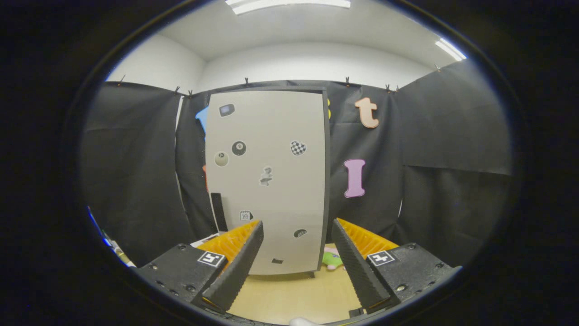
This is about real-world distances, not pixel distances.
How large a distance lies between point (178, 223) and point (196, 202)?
295 mm

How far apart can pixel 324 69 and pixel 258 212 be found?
1332 millimetres

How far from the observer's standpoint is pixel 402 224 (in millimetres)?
812

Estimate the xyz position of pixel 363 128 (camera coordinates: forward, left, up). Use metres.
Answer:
(0.962, -0.516, 0.309)

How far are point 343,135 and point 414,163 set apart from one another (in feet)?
1.917

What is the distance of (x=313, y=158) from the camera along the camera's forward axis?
0.436 m

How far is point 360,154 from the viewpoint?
0.968 meters

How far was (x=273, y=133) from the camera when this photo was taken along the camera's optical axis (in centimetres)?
40.8

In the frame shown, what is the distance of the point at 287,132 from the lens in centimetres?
41.6

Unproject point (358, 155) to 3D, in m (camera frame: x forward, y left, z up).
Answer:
(0.969, -0.466, 0.075)

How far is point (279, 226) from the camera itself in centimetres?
43.4

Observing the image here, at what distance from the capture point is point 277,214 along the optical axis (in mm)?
430

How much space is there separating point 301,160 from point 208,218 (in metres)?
0.987

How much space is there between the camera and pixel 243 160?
396 mm

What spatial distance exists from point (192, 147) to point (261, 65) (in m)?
1.062

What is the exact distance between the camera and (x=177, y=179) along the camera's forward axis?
0.907 meters

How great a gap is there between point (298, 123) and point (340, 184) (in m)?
0.710

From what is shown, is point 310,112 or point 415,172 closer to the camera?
point 310,112

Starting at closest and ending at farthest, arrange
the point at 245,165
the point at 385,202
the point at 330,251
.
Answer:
the point at 245,165 → the point at 330,251 → the point at 385,202

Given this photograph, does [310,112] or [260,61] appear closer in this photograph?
[310,112]

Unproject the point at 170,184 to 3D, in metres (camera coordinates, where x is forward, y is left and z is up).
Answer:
(0.807, 0.955, -0.171)

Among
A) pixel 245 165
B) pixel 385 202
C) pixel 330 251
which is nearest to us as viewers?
pixel 245 165

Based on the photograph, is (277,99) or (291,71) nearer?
(277,99)
